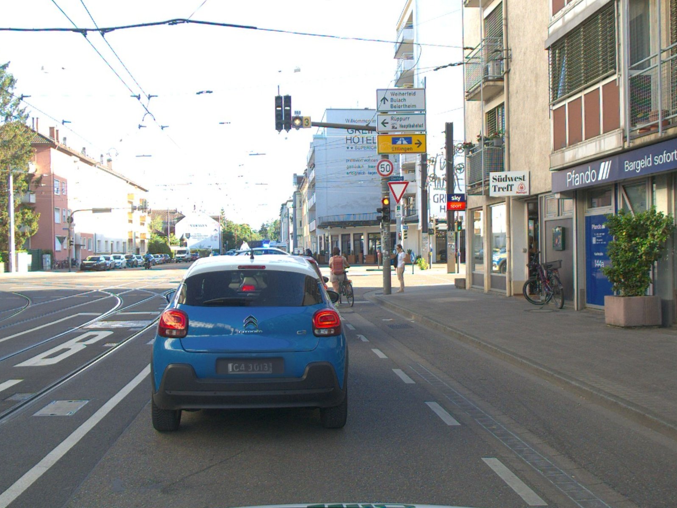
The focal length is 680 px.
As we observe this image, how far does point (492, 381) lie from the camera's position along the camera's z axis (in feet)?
26.9

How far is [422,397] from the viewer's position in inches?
290

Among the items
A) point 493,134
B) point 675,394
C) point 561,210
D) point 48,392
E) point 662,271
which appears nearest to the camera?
point 675,394

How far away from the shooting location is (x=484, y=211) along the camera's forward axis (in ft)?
70.3

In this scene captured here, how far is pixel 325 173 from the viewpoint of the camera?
243ft

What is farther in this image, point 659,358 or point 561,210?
point 561,210

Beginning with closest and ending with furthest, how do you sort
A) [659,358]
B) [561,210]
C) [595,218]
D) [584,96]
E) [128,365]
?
[659,358]
[128,365]
[584,96]
[595,218]
[561,210]

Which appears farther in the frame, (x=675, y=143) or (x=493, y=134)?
(x=493, y=134)

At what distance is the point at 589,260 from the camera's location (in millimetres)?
14770

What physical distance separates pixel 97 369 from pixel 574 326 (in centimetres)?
786

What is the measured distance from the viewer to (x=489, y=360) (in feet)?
32.0

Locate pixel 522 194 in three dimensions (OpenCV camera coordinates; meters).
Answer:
(4.76, -1.46, 17.77)

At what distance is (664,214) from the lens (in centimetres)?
1156

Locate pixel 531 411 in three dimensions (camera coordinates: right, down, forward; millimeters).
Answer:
(1874, 1461, 6697)

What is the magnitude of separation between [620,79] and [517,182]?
5.99 m

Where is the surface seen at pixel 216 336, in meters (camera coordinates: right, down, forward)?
(-0.98, 0.64, 5.51)

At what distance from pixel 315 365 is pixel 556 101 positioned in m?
10.8

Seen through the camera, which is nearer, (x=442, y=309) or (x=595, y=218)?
(x=595, y=218)

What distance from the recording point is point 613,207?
13.7 metres

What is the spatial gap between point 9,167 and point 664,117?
58.6 m

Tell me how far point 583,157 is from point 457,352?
5238 mm

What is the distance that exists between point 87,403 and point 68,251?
7136 centimetres

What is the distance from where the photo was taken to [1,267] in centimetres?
5794
